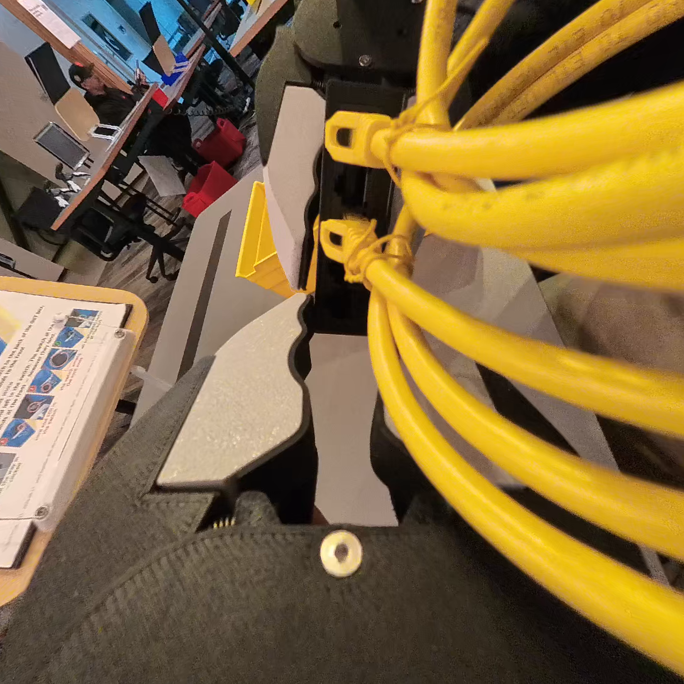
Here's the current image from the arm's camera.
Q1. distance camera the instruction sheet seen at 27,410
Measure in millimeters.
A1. Roughly 372 millimeters.

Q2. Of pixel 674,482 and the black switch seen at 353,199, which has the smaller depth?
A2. The black switch seen at 353,199.

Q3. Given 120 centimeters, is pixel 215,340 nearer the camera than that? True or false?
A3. True.

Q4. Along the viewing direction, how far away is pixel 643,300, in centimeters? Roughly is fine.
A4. Roughly 27 centimeters.

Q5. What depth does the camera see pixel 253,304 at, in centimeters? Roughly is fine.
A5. Roughly 60 centimeters.

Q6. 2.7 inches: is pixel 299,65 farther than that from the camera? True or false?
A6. True.

